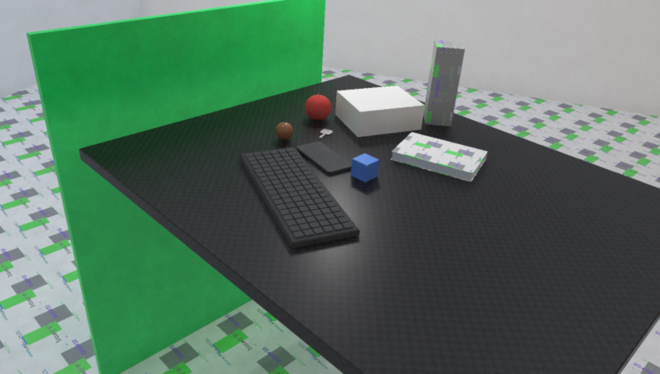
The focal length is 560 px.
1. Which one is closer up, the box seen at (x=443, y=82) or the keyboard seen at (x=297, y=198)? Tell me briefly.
The keyboard is in front.
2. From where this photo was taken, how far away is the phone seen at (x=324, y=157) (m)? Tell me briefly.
Estimated at 1.26 m.
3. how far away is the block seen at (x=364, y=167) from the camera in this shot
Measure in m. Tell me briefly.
Close to 1.18 m.
